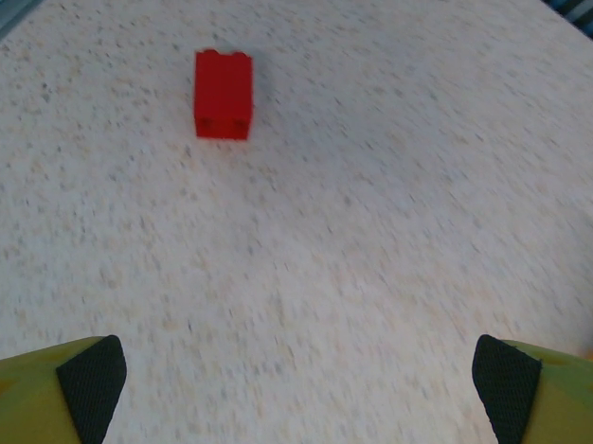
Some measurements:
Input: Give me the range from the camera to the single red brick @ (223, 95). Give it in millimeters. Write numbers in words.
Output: one hundred ninety-nine millimetres
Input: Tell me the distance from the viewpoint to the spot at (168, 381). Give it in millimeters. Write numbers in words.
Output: one hundred ninety-seven millimetres
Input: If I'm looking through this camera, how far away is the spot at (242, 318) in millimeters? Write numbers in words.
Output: two hundred eleven millimetres
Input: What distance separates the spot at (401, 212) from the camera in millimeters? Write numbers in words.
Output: two hundred forty-three millimetres
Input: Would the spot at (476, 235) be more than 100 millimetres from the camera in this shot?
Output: yes
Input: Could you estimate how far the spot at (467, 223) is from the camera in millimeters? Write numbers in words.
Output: two hundred fifty-two millimetres
